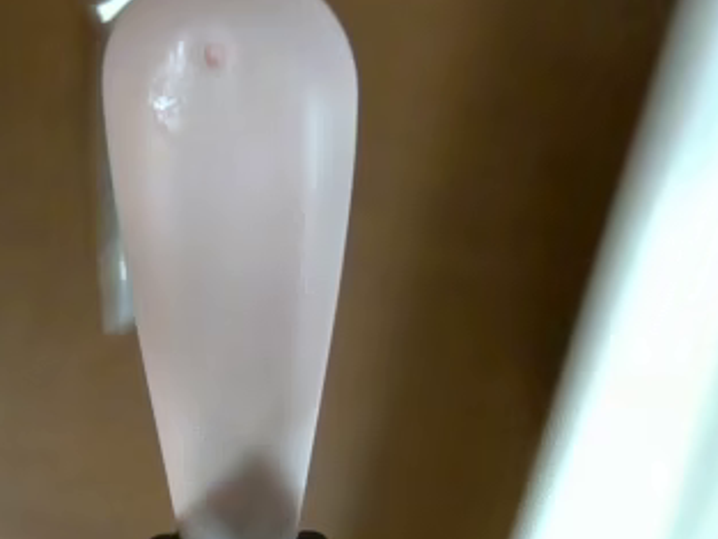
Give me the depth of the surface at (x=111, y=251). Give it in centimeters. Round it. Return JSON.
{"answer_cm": 21}
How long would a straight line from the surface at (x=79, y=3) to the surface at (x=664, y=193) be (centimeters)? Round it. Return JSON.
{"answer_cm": 18}
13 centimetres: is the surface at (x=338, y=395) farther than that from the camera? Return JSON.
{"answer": true}
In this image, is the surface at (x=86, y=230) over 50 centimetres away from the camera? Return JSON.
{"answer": false}
